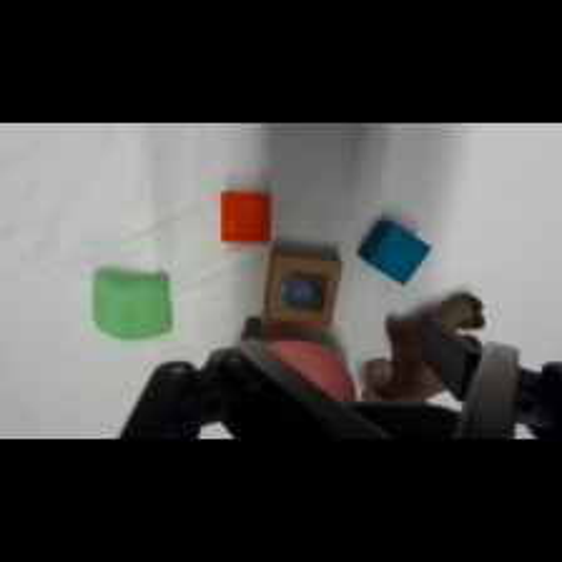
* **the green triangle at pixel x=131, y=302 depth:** 15.0 inches
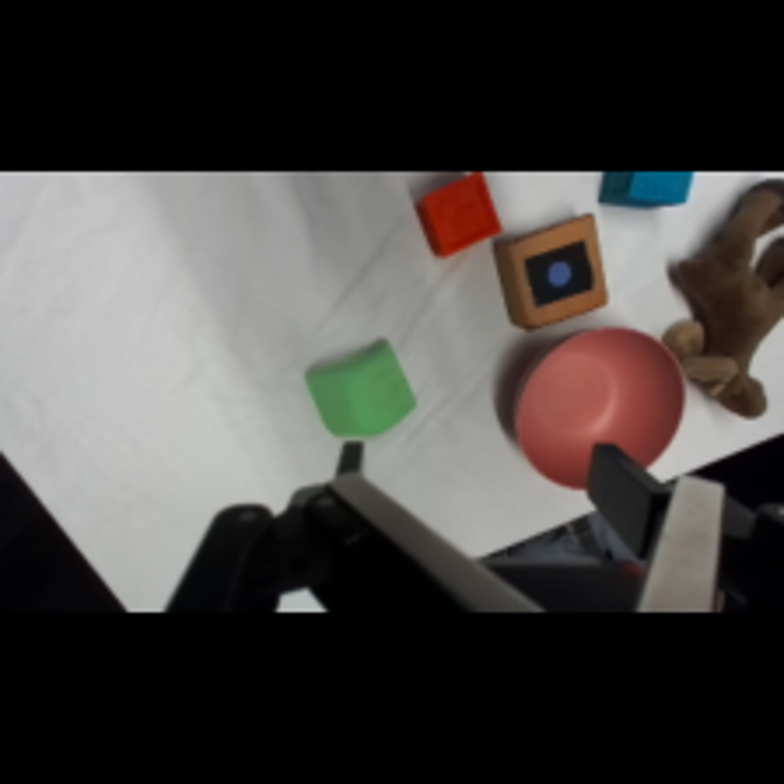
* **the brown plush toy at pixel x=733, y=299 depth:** 16.6 inches
